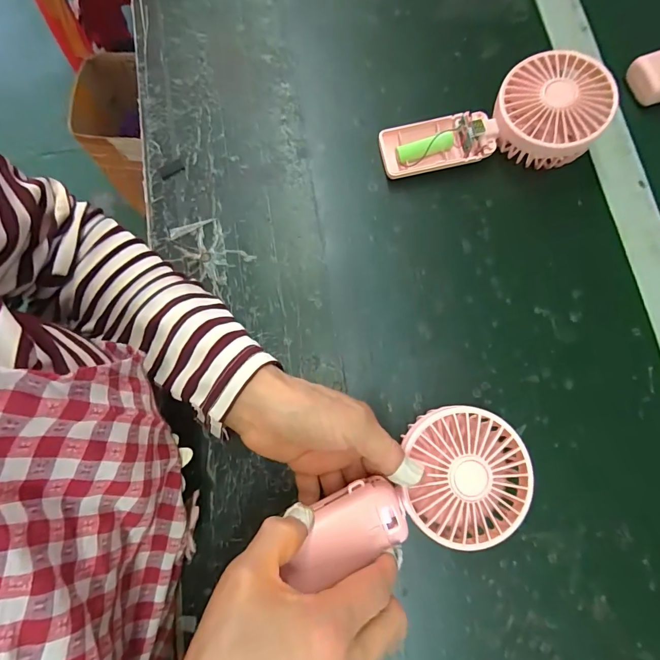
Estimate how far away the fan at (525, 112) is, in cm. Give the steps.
Endpoints: (390, 178), (609, 69)
Physical span: about 21.2 cm
Span in pixels = sqrt((609 - 390)^2 + (178 - 69)^2) = 245 px
Focal length: about 390 px
Depth = focal length * physical span / span in pixels = 390 * 21.2 / 245 = 33.7 cm
